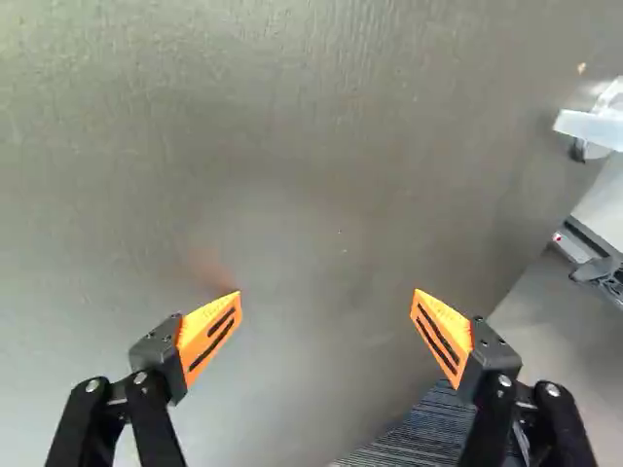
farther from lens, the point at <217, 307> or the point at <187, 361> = The point at <217, 307>
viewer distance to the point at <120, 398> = 4 inches
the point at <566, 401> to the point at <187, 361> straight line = 7 inches
